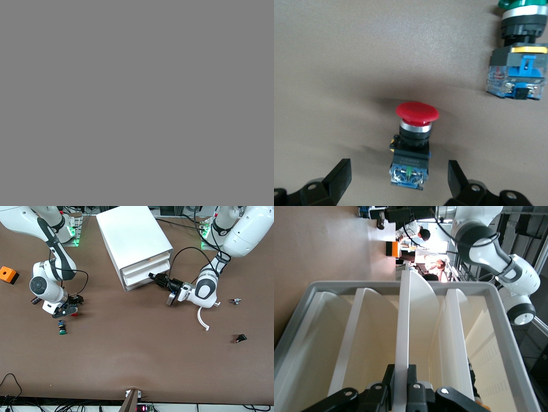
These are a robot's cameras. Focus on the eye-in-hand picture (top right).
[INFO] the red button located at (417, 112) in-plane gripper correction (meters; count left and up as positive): (-0.015, 0.054)
